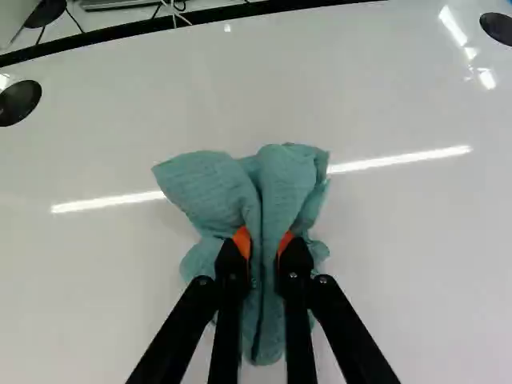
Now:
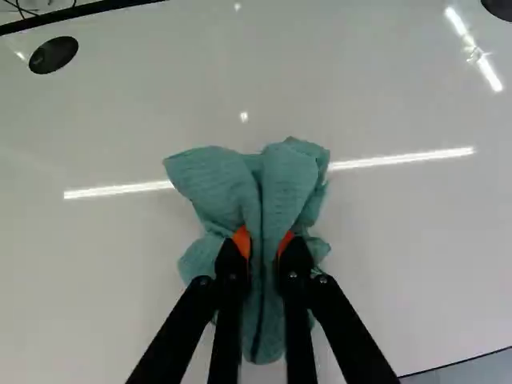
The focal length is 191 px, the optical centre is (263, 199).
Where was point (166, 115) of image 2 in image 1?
[138, 171]
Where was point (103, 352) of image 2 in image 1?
out of view
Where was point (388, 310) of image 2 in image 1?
out of view
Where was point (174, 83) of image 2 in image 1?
[144, 132]
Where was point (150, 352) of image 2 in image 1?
on the gripper
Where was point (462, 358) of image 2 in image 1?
out of view
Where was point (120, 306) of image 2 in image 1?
out of view
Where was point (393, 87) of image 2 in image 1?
[386, 121]
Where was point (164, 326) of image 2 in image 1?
on the gripper
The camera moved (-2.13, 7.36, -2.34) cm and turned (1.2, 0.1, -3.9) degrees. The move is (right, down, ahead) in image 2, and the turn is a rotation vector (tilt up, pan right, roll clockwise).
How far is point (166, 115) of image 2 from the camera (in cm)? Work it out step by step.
In image 1: (138, 171)
Lens distortion: small
Without the rotation = (138, 171) rotated by (-1.2, -0.1, 3.9) degrees = (140, 167)
Parallax in y = 167 − 115 = 52 px
Pixels from centre = 167 − 199 = -32 px
Depth = (focal length × move down − pixels from centre × move ahead) / parallax = (191 × 7.36 − (-32) × (-2.34)) / 52 = (1405.76 − 74.88) / 52 = 1330.88 / 52 = 25.6 cm
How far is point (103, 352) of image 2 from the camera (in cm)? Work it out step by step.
In image 1: out of view, so can't triangulate
Estimated depth ≈ 17.6 cm
